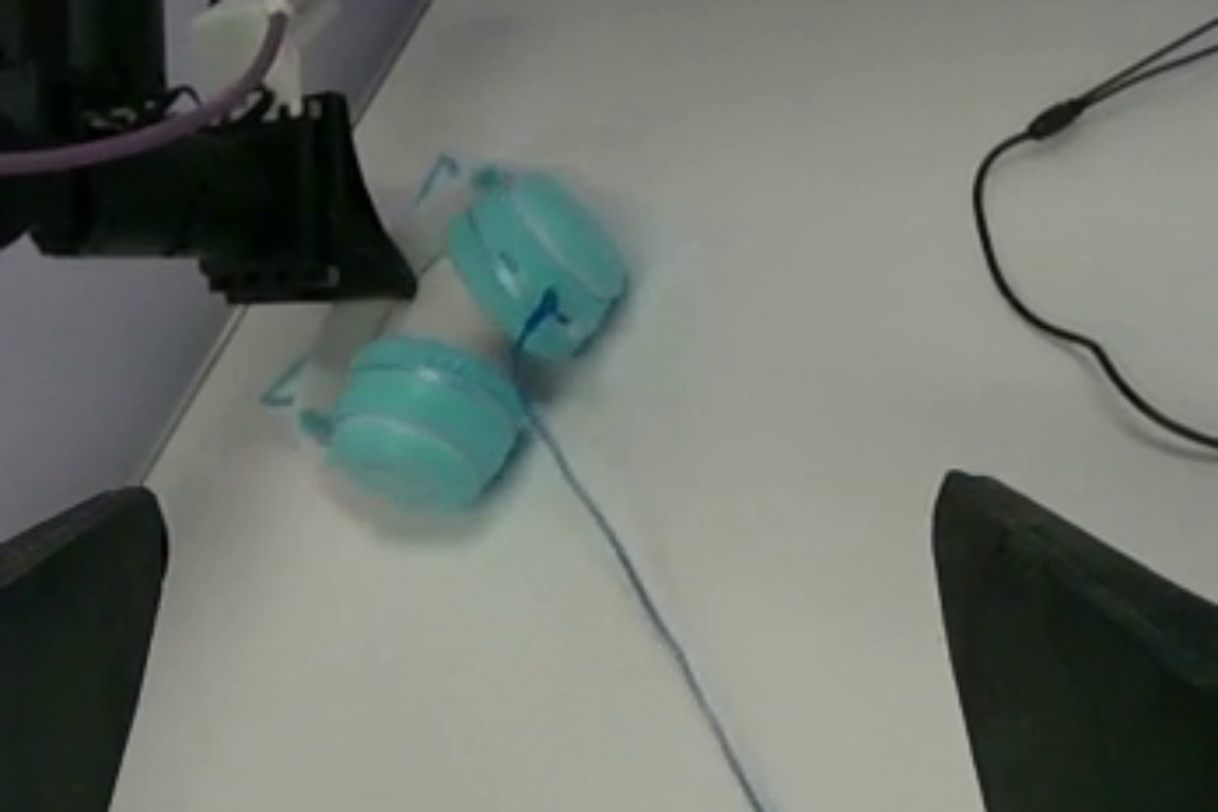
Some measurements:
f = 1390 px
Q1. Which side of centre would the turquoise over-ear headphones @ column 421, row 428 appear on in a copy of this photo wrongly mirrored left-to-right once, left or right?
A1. right

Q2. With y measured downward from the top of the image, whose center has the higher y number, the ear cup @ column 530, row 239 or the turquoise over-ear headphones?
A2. the turquoise over-ear headphones

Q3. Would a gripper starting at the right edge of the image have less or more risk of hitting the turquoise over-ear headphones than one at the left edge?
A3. less

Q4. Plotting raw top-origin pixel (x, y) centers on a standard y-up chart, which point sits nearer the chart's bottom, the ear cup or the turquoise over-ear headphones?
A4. the ear cup

